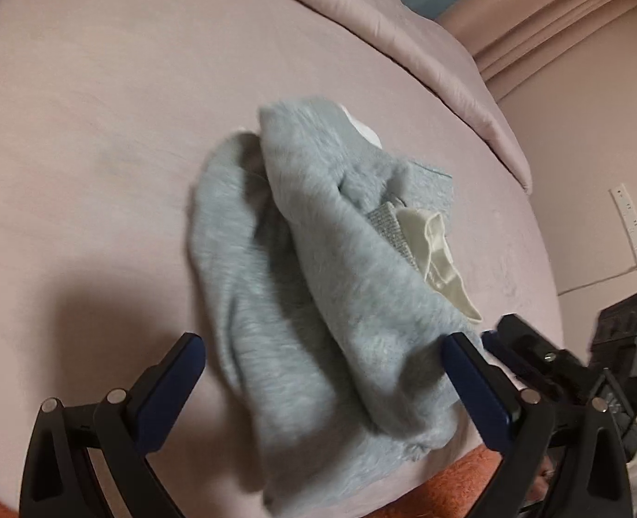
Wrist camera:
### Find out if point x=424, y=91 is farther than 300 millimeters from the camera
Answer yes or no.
yes

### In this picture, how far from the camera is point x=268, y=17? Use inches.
around 12.3 inches

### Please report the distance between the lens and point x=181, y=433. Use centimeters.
around 11.2 centimeters

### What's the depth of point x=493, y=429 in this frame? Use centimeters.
around 6.1 centimeters

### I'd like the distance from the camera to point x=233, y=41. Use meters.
around 0.249 meters

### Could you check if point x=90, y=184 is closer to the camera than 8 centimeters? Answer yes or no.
no

